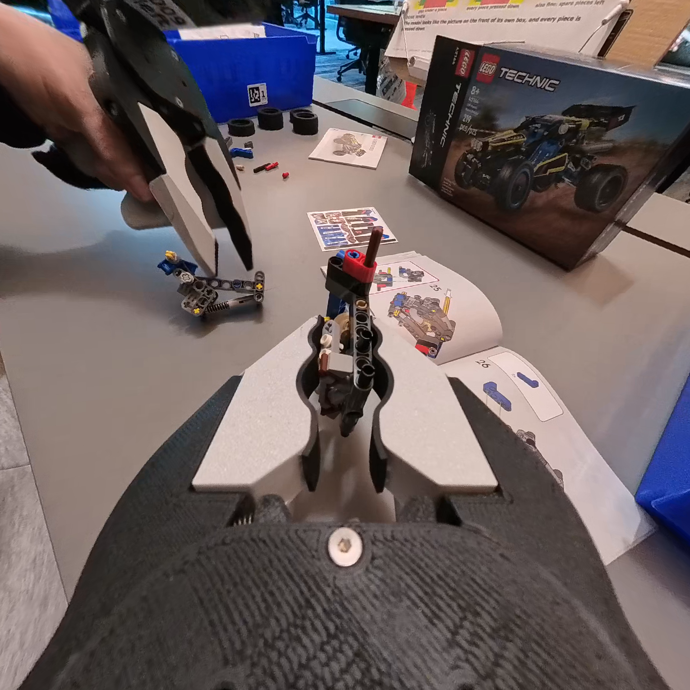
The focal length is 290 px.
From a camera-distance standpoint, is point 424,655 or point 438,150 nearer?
point 424,655

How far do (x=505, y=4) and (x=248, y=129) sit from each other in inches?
14.77

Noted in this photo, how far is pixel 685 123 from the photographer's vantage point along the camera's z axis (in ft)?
0.661

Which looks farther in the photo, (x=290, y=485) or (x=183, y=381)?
(x=183, y=381)

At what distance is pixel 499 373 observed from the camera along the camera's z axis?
7.92 inches

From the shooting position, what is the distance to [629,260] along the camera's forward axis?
321 mm

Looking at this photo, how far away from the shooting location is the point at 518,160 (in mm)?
293

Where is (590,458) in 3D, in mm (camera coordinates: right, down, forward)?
(148, 68, 175)

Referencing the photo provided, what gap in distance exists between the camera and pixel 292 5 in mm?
4208

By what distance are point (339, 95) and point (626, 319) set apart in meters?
0.751

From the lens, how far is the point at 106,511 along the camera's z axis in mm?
146

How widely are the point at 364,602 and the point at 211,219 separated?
10.84 inches

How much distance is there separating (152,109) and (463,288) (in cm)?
24.5

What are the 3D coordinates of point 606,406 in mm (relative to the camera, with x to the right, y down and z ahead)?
(183, 43, 203)

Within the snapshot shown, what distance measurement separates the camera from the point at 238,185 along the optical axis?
248 mm

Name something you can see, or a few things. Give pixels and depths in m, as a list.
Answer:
- blue bin (242,63): 0.477 m
- sticker sheet (350,228): 0.326 m
- open instruction booklet (467,328): 0.217 m
- main assembly (358,276): 0.126 m
- leaflet (347,147): 0.468 m

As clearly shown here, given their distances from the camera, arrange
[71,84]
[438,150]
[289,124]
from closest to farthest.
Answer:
1. [71,84]
2. [438,150]
3. [289,124]

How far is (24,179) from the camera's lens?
34.3cm
